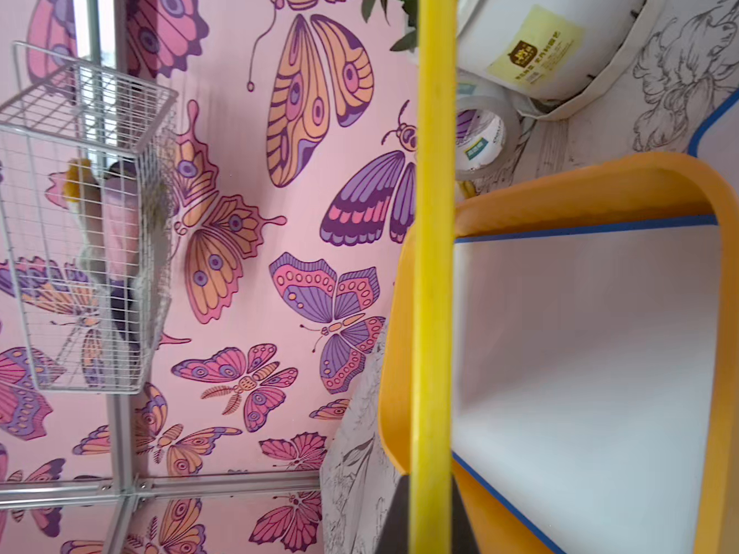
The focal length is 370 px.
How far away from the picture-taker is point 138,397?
72.8cm

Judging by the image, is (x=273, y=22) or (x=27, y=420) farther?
(x=27, y=420)

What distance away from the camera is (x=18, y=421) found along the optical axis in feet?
2.36

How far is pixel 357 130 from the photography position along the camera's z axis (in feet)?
1.61

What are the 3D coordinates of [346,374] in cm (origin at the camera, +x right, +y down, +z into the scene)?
(-4.1, 18.3, 76.6)

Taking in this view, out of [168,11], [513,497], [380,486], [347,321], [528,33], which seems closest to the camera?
[528,33]

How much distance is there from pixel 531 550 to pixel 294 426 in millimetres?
667

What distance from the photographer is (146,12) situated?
1.345ft

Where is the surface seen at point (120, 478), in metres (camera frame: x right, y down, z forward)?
(-0.469, 0.363, 0.793)

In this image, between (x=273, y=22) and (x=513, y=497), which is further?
(x=273, y=22)

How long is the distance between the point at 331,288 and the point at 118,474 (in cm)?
54.8

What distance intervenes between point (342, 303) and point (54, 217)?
381 mm

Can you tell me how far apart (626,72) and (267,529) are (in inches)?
39.32

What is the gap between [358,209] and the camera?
0.56m

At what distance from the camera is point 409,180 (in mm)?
537

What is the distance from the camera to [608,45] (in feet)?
0.86

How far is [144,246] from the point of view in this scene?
0.37 m

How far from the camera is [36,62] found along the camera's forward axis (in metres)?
0.43

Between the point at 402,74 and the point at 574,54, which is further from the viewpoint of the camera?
the point at 402,74

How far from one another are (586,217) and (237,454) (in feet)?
2.85

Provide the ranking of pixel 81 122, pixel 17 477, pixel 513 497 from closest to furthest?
pixel 513 497 → pixel 81 122 → pixel 17 477

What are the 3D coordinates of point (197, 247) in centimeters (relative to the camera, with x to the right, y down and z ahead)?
(-23.5, -3.9, 56.8)

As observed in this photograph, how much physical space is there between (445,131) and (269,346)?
0.68m
